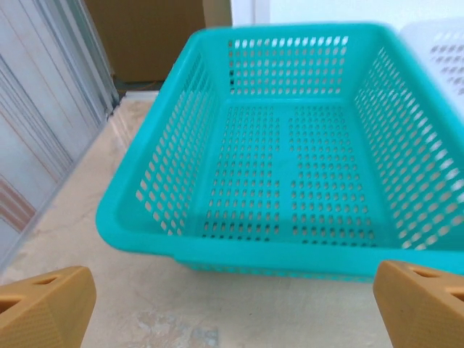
After a left-right mirror of this image, would the part of the white basket at <436, 40> sit in the right or left half?
left
Assuming grippers parked at each side edge of the image and the closer one picks things up, will the left gripper pick up the white basket at <436, 40>?
no
